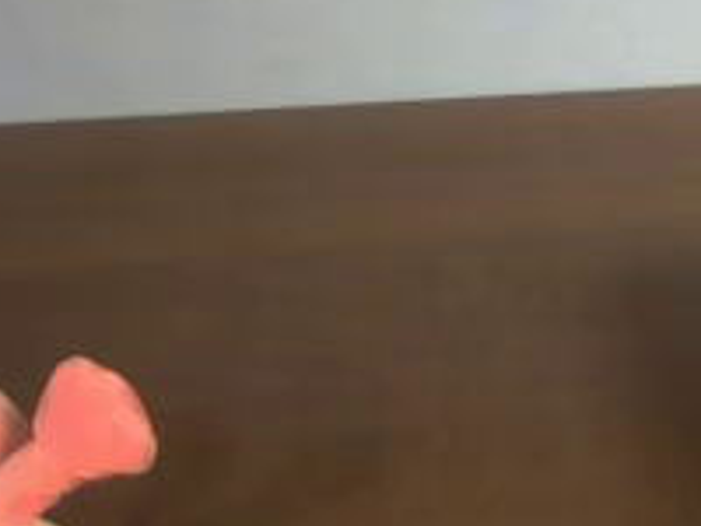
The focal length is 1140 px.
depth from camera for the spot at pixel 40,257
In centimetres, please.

That's 51.9 cm.

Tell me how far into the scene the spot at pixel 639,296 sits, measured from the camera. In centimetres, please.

It's about 44.9 cm away.

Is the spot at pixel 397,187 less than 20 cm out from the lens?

No.

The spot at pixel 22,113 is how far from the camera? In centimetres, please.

I'd say 64.3 cm.

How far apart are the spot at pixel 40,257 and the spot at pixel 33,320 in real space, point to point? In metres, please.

~0.047 m

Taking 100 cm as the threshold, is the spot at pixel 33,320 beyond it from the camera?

No.

